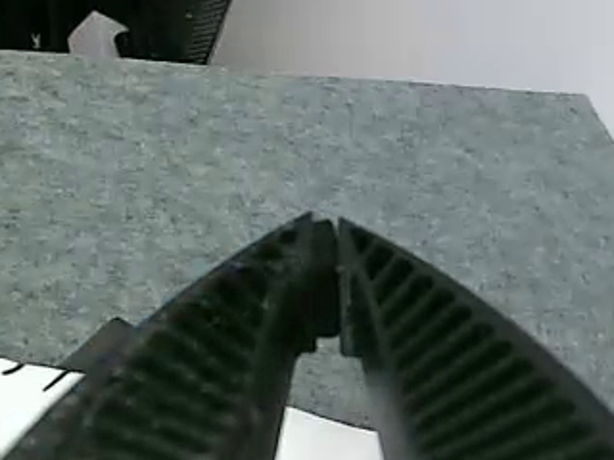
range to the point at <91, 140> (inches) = 16.1
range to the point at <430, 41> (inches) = 28.1
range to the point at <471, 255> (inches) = 16.8
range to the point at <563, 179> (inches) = 19.2
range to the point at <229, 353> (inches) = 4.1
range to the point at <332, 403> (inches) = 14.2
